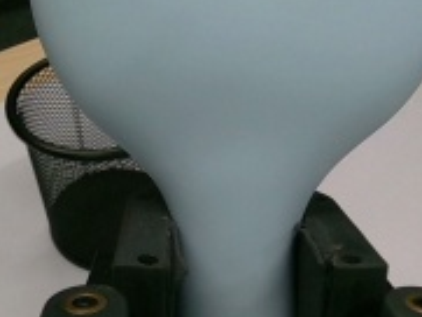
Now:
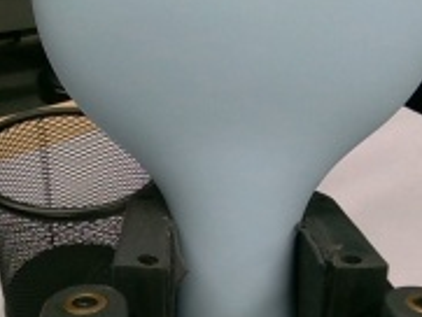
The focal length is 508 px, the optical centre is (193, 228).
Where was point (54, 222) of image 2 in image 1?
[91, 161]
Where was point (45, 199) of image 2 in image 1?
[76, 131]
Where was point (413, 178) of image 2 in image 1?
out of view
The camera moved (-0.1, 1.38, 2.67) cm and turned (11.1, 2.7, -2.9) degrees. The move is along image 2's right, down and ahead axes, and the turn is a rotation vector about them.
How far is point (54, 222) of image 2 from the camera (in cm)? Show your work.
Match in image 1: (91, 161)
Lens distortion: small
Without the rotation = (91, 161) rotated by (-11.1, -2.7, 2.9) degrees = (68, 254)
Parallax in y = 254 - 222 = 32 px
Pixels from centre = 254 - 228 = 26 px
Depth = (focal length × move down - pixels from centre × move ahead) / parallax = (508 × 1.38 - 26 × 2.67) / 32 = (701.04 - 69.42) / 32 = 631.62 / 32 = 19.7 cm
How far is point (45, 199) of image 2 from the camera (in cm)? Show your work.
Match in image 1: (76, 131)
Lens distortion: small
Without the rotation = (76, 131) rotated by (-11.1, -2.7, 2.9) degrees = (55, 224)
Parallax in y = 224 - 199 = 25 px
Pixels from centre = 224 - 228 = -4 px
Depth = (focal length × move down - pixels from centre × move ahead) / parallax = (508 × 1.38 - (-4) × 2.67) / 25 = (701.04 - (-10.68)) / 25 = 711.72 / 25 = 28.5 cm
